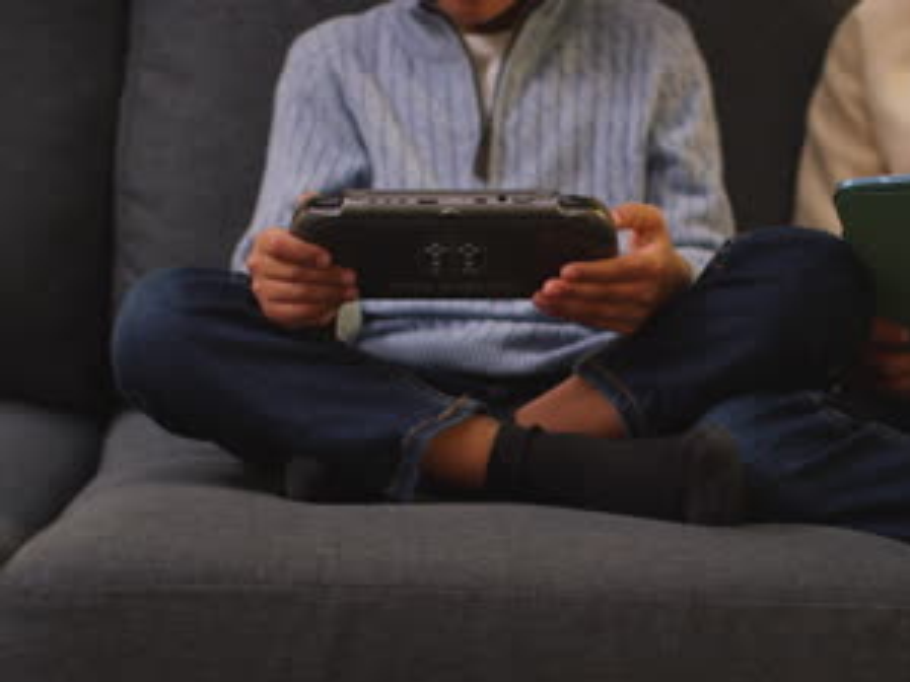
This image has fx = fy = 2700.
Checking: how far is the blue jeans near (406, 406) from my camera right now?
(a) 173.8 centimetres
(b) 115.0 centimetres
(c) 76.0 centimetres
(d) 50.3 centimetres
(a) 173.8 centimetres
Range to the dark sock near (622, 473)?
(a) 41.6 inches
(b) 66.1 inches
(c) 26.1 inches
(b) 66.1 inches
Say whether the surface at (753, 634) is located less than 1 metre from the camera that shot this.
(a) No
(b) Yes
(a) No
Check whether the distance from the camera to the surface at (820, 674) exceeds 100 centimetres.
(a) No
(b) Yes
(b) Yes
